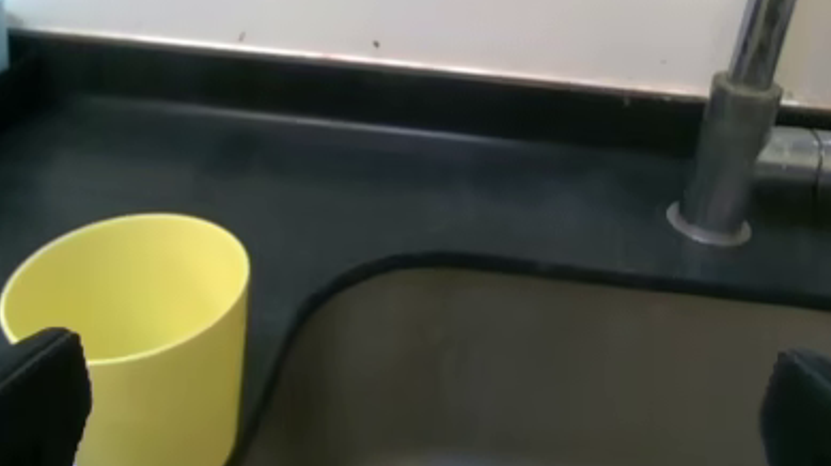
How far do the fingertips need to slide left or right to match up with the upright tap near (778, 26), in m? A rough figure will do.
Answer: 0.17 m right
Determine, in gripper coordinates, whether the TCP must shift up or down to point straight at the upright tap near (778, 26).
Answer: down
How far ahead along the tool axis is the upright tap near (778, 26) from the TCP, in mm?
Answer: 275 mm
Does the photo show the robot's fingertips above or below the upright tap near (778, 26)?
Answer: below
